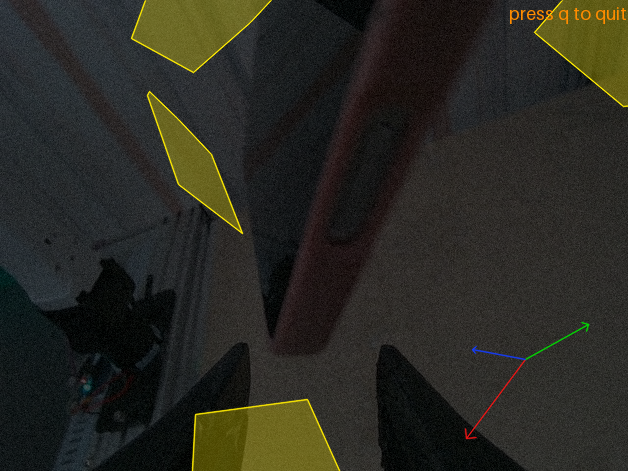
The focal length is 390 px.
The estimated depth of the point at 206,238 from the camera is 688 mm.
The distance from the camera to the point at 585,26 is 602 mm.
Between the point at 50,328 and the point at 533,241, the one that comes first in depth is the point at 533,241.
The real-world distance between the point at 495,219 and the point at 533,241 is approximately 56 mm.
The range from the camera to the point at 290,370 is 423 mm.
